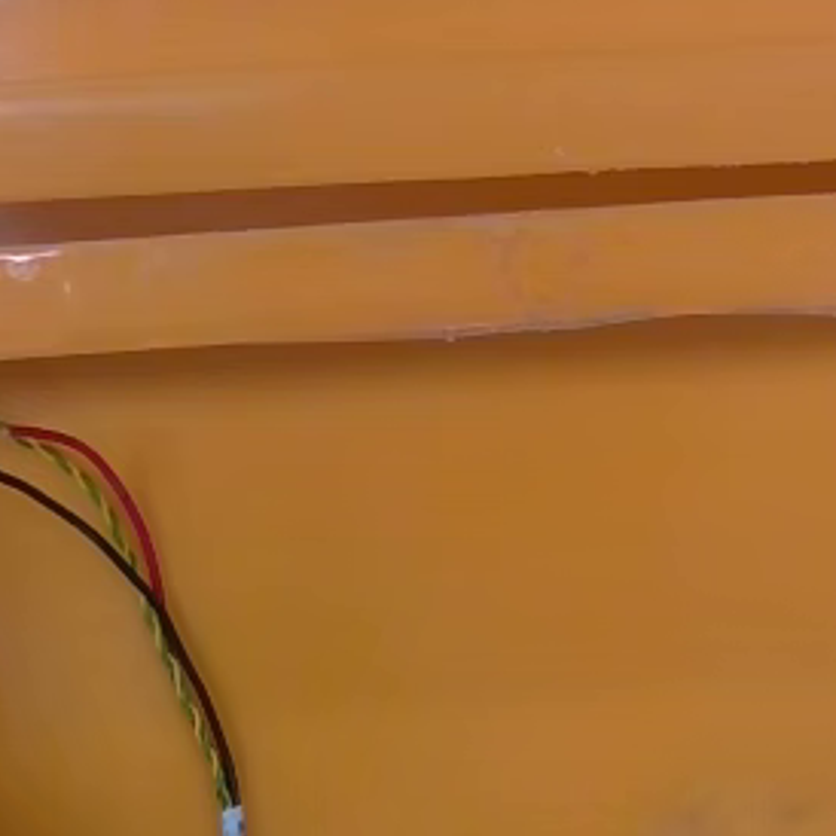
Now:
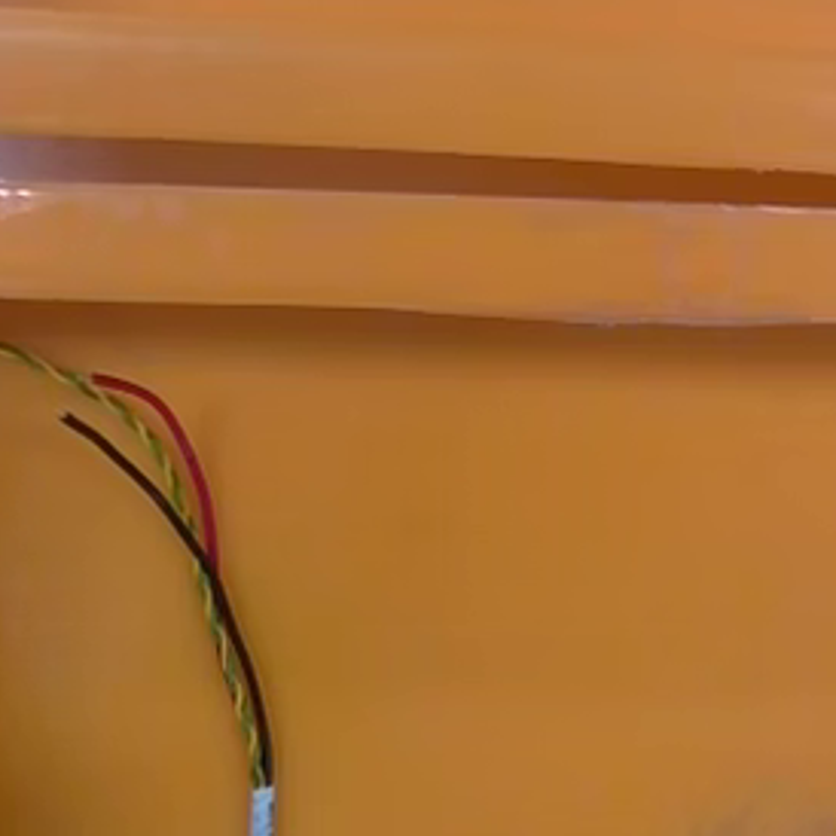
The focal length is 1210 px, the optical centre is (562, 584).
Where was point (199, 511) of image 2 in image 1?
[140, 547]
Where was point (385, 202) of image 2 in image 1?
[225, 242]
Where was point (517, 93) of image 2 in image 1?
[339, 121]
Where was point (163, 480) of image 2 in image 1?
[100, 520]
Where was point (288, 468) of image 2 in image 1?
[220, 498]
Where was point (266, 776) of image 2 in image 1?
[233, 796]
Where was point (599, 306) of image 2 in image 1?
[446, 322]
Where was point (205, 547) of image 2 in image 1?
[149, 581]
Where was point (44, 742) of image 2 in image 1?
[21, 780]
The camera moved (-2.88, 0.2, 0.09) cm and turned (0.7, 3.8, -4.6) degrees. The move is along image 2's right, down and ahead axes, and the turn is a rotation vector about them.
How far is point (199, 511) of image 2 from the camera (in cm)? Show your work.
In image 1: (140, 547)
Lens distortion: small
Without the rotation = (140, 547) rotated by (-0.7, -3.8, 4.6) degrees = (52, 523)
Disparity in x = 52 - 199 = -147 px
Pixels from centre = 52 - 562 = -510 px
Depth = (focal length * move right - pixels from centre * move ahead) / disparity = (1210 * (-2.88) - (-510) * 0.09) / (-147) = (-3484.8 - (-45.9)) / (-147) = -3438.9 / (-147) = 23.4 cm
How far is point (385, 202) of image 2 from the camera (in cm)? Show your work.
In image 1: (225, 242)
Lens distortion: small
Without the rotation = (225, 242) rotated by (-0.7, -3.8, 4.6) degrees = (167, 222)
Disparity in x = 167 - 385 = -218 px
Pixels from centre = 167 - 562 = -395 px
Depth = (focal length * move right - pixels from centre * move ahead) / disparity = (1210 * (-2.88) - (-395) * 0.09) / (-218) = (-3484.8 - (-35.55)) / (-218) = -3449.25 / (-218) = 15.8 cm
